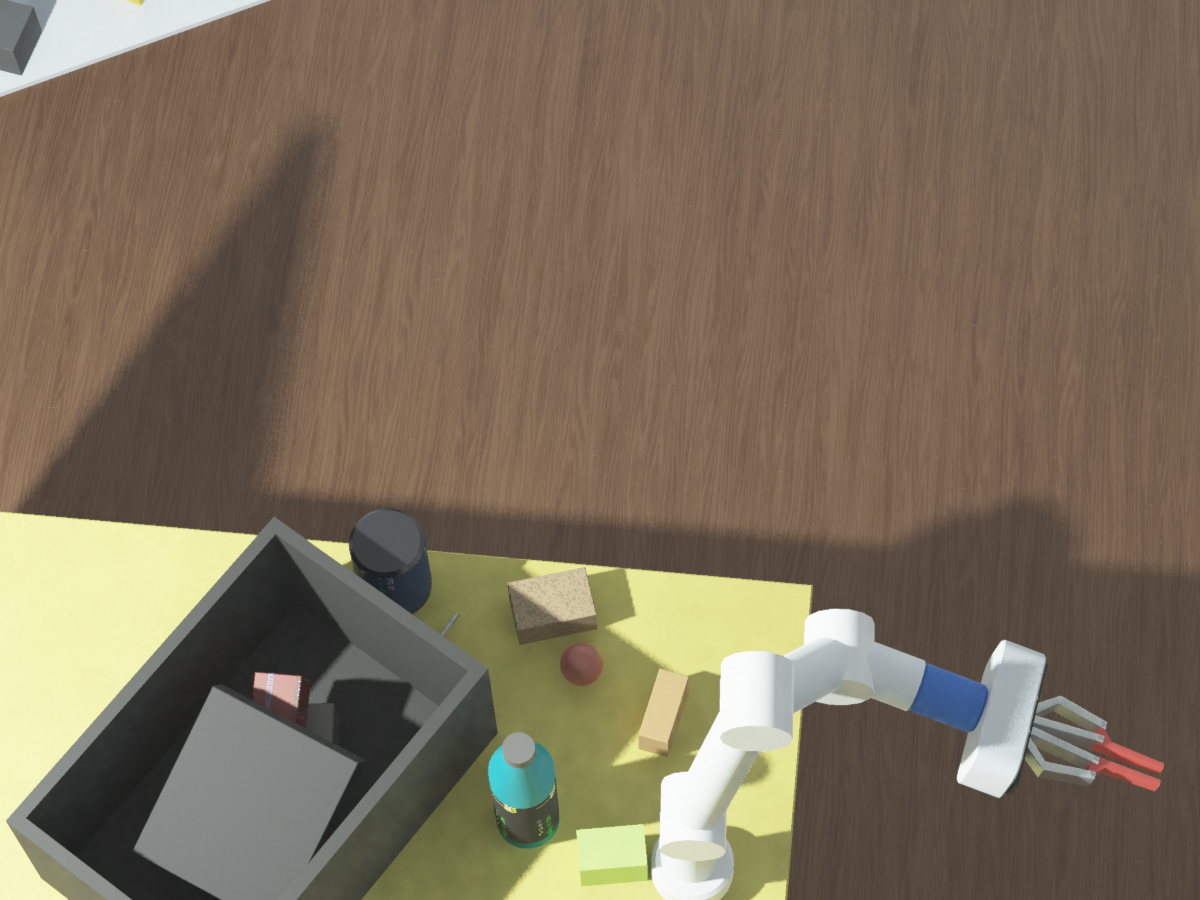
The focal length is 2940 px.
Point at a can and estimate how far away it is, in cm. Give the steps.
Location: (392, 557)
Opposite edges: (374, 586), (418, 523)
Span in pixels = √((418 − 374)² + (586 − 523)²) = 77 px
Real span ≈ 7.5 cm
Distance = focal length × real span / span in pixels = 2940 × 7.5 / 77 = 286.4 cm
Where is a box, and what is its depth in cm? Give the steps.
Location: (247, 800)
Opposite edges: (173, 767), (324, 843)
Span in pixels = √((324 − 173)² + (843 − 767)²) = 169 px
Real span ≈ 16.0 cm
Distance = focal length × real span / span in pixels = 2940 × 16.0 / 169 = 278.3 cm
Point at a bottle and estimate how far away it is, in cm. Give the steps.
Location: (524, 792)
Opposite edges: (492, 794), (555, 785)
Span in pixels = √((555 − 492)² + (794 − 785)²) = 64 px
Real span ≈ 5.9 cm
Distance = focal length × real span / span in pixels = 2940 × 5.9 / 64 = 271.0 cm
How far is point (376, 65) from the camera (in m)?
4.043
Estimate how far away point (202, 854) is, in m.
2.737
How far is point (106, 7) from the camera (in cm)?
408.4
